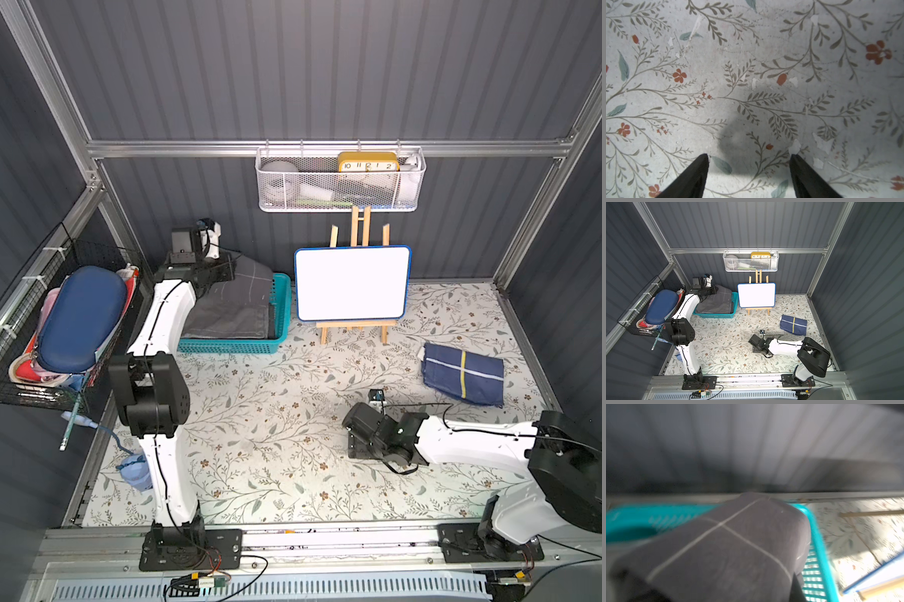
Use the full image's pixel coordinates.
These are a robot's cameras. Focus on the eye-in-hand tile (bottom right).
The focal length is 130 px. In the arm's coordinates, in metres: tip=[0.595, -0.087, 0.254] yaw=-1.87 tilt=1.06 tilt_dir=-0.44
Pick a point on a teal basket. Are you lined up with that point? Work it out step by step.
Teal basket: at (815, 528)
Going straight down, the gripper lands at: (744, 576)
Gap right in the image ≈ 0.126 m
Gap up in the image ≈ 0.077 m
Image right, in the arm's axes = (cos(yaw), sin(yaw)) = (cos(-1.87), sin(-1.87)) = (-0.295, -0.956)
Image up, in the arm's axes = (-sin(yaw), cos(yaw)) = (0.956, -0.295)
Move = gap right · image right + gap up · image up = 0.126 · (-0.295, -0.956) + 0.077 · (0.956, -0.295) = (0.036, -0.143) m
Goal = tip + move = (0.595, -0.087) + (0.036, -0.143) = (0.631, -0.230) m
Length of the move = √(0.036² + (-0.143)²) = 0.147 m
Lined up (within 0.02 m)? 0.147 ≥ 0.02, so no
